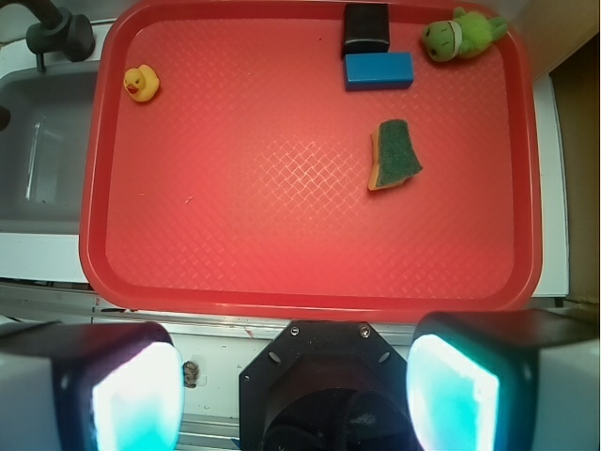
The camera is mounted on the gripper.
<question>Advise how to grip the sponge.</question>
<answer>Squeeze gently, since it's soft.</answer>
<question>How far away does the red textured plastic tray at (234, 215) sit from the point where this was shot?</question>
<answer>287 mm</answer>
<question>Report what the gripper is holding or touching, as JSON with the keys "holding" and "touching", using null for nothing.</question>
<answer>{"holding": null, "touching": null}</answer>
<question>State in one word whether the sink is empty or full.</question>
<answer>Empty</answer>
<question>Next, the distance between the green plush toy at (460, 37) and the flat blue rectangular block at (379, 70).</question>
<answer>76 mm</answer>
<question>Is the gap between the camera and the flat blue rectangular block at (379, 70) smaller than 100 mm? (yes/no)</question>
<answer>no</answer>
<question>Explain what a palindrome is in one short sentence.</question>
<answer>A palindrome is a word or phrase that reads the same forwards and backwards.</answer>
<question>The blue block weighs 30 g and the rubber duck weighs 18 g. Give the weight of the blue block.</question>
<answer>30 g</answer>
